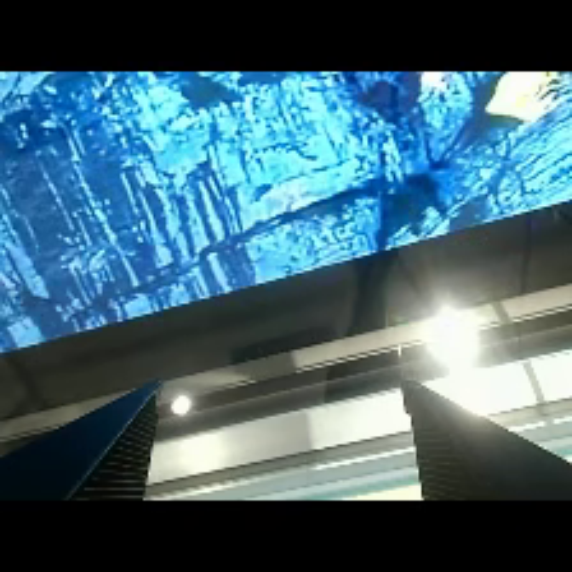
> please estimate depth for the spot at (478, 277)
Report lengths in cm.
Around 27.6 cm.
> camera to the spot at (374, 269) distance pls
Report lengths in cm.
28.1 cm or so.
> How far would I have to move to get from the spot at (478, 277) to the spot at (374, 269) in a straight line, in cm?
My estimate is 4.7 cm.
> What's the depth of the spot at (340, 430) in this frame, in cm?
I'd say 31.9 cm.
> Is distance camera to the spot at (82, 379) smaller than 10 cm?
nope
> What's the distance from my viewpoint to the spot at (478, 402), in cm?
About 30.1 cm.
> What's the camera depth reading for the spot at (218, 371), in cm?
31.7 cm or so.
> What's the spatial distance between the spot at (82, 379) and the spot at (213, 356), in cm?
7.6 cm
